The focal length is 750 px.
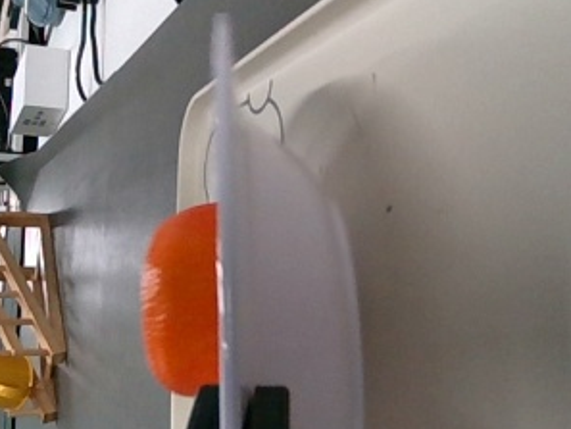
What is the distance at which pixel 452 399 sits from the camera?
0.221m

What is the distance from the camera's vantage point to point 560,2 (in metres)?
0.187

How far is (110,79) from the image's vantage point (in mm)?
749

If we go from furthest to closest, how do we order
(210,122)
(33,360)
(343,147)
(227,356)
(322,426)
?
(33,360) > (210,122) > (343,147) > (322,426) > (227,356)

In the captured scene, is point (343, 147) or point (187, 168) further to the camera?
point (187, 168)

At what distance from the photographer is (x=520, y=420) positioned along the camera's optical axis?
0.196 metres

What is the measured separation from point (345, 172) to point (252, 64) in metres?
0.101

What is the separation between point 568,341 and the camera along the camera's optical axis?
0.182m

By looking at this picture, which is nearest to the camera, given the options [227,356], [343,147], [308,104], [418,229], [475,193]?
[227,356]

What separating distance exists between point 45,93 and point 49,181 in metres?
0.137

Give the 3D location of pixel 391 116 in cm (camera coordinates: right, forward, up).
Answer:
(3.6, 25.7, 3.4)

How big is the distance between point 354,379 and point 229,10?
293mm

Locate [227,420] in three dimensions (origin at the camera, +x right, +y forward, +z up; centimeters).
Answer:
(-1.1, 14.1, -3.8)

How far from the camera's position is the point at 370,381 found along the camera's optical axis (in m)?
0.263

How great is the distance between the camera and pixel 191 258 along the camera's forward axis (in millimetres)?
219

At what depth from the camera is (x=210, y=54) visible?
45.5cm

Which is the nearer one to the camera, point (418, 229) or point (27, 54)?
point (418, 229)

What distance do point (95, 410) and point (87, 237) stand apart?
190mm

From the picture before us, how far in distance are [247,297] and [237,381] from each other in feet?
0.066

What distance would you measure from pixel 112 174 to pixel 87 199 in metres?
0.139

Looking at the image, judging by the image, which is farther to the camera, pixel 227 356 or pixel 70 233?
pixel 70 233

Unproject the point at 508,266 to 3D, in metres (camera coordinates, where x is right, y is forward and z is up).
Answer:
(0.060, 0.201, -0.014)

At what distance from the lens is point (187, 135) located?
1.471 ft
